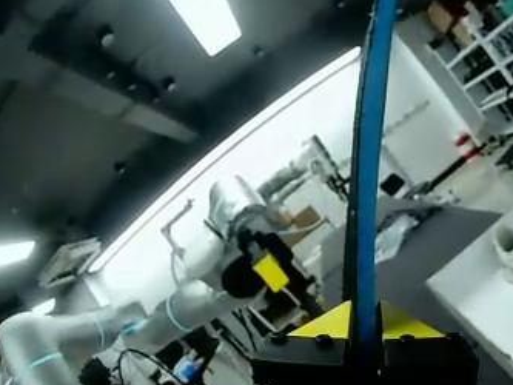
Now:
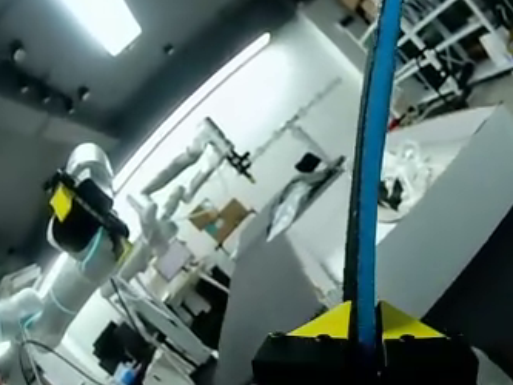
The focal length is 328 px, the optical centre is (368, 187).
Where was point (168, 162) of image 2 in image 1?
[270, 175]
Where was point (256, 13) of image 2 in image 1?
[347, 25]
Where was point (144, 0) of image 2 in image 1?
[237, 1]
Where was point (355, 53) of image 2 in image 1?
[443, 77]
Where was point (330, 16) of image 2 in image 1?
[420, 36]
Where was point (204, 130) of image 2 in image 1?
[310, 148]
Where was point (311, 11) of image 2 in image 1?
[402, 30]
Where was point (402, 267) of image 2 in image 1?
out of view
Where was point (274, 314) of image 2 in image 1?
hidden
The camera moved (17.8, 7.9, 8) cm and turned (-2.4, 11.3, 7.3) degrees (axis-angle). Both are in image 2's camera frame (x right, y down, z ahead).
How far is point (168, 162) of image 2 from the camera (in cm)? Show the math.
Same point in image 1: (270, 175)
Lens distortion: too large to triangulate
Depth ~ 136.6 cm
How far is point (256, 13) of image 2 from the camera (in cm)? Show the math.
Same point in image 1: (347, 25)
Lens distortion: too large to triangulate
Depth ~ 438.1 cm
